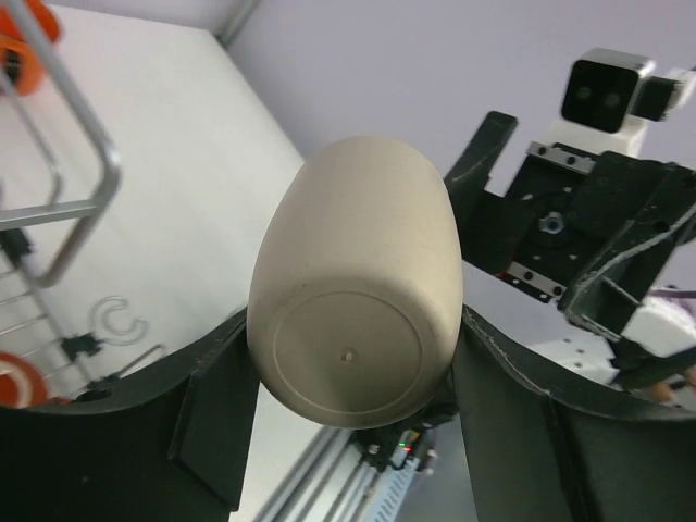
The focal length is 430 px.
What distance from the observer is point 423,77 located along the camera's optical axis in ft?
2.504

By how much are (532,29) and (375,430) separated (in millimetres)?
660

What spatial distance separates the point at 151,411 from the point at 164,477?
14 millimetres

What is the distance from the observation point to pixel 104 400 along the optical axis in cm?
6.7

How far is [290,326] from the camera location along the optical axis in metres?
0.106

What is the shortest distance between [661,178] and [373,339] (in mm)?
227

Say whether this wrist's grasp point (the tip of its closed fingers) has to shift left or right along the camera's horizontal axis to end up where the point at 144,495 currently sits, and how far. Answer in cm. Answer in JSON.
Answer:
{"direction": "left", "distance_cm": 3.5}

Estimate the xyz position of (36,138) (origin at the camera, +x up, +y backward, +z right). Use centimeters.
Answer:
(14.1, -48.1, -36.3)

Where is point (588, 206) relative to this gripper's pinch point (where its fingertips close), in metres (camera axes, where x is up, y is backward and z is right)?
(0.053, -0.108, 0.143)

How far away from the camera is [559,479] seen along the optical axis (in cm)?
6.5

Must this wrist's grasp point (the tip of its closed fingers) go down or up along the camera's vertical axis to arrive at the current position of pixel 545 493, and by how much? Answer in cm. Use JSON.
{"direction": "down", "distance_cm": 2.0}

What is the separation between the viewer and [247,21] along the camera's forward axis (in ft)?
2.879

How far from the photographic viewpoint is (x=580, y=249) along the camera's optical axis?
26.3 centimetres

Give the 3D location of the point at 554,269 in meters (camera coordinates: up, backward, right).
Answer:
(-0.005, -0.269, 0.128)

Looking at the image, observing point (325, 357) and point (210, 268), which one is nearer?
point (325, 357)

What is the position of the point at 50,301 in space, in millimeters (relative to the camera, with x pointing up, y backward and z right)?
(-33, -348, -251)

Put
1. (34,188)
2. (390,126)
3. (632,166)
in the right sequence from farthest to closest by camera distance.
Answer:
(390,126), (34,188), (632,166)

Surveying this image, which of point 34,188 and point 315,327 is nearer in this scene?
point 315,327

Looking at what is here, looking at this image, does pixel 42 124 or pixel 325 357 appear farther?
pixel 42 124

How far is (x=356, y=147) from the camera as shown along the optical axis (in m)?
0.146

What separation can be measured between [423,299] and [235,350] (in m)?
0.050

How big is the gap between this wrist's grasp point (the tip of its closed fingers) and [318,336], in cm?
4.4

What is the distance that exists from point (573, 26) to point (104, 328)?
762mm

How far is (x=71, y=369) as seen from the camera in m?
0.393

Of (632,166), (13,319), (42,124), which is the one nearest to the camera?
(632,166)

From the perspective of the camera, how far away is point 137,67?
0.655 m

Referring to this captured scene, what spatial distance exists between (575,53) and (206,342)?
75.2 cm
